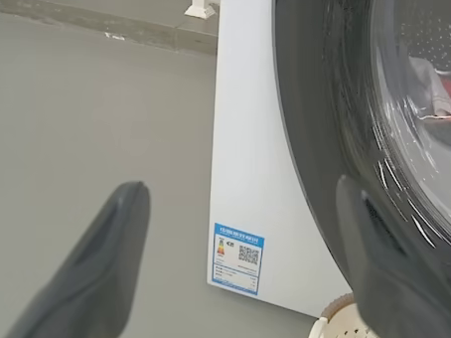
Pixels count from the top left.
<question>To grasp the small blue label, what opening width is needed?</question>
<answer>6.2 centimetres.</answer>
